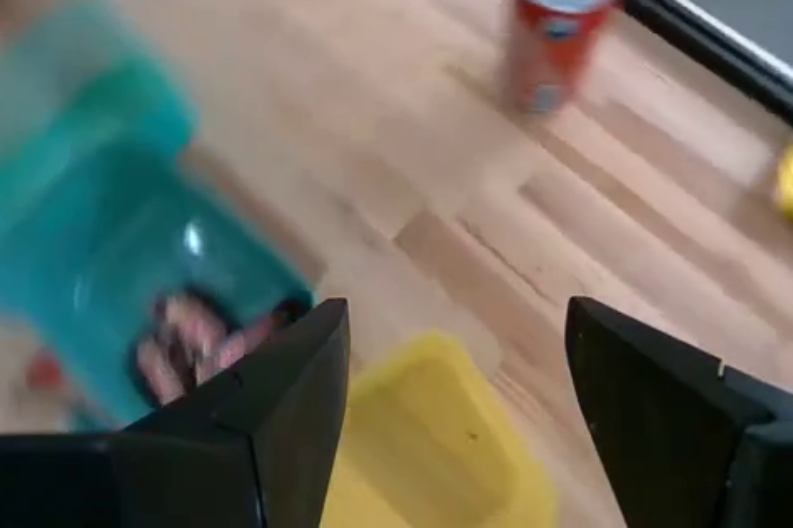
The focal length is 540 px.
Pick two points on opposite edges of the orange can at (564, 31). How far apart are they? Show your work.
True size ≈ 5.9 cm
Endpoints: (513, 5), (593, 46)
Apparent size = √((593 − 513)² + (46 − 5)²) = 90 px
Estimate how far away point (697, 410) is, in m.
0.065
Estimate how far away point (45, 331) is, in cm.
35.5
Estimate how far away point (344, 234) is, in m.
0.413
